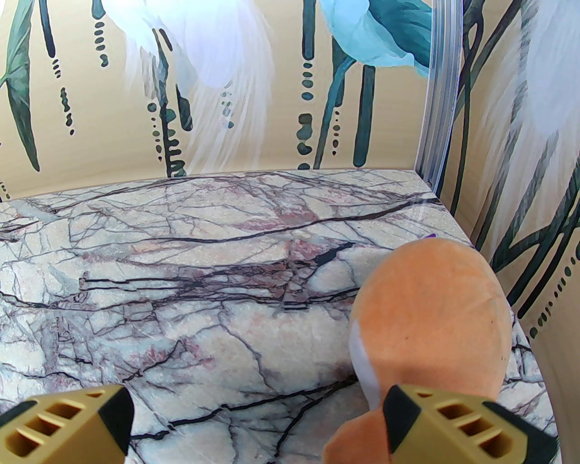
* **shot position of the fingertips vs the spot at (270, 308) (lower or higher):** lower
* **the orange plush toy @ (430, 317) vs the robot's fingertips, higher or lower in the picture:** higher
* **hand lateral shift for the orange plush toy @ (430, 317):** right: 3 in
